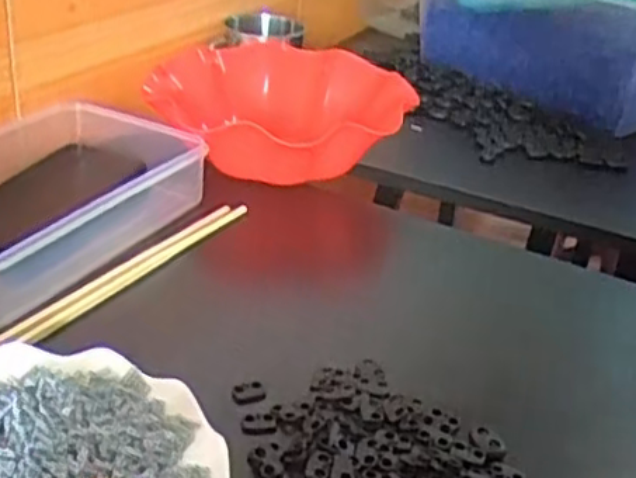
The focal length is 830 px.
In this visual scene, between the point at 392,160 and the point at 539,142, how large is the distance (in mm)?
169

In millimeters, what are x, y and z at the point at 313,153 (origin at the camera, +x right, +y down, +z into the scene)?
(-3, -69, 674)

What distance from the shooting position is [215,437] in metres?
0.393

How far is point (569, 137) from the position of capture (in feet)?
2.818

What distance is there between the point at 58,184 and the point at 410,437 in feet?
1.321

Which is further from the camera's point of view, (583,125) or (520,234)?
(583,125)

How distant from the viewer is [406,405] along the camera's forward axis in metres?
0.452

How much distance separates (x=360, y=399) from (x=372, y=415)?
1.7 centimetres

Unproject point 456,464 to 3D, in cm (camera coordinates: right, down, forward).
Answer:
(6.9, 11.3, 41.9)

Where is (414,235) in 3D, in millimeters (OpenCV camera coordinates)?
(77, -3, 665)

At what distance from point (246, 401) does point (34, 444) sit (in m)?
0.122

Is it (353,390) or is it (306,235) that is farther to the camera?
(306,235)

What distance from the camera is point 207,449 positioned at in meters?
0.388

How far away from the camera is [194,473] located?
1.225 feet

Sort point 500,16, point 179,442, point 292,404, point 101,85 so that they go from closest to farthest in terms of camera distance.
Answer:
point 179,442 → point 292,404 → point 101,85 → point 500,16

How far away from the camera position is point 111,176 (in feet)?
2.321

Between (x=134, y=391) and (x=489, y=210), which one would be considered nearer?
(x=134, y=391)

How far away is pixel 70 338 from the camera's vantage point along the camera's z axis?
50.8 centimetres

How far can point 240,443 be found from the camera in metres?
0.425

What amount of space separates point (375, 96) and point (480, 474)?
0.423m

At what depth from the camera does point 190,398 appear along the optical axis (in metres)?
0.415

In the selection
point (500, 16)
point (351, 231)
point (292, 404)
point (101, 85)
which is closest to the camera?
point (292, 404)

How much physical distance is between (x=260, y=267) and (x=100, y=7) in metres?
0.330
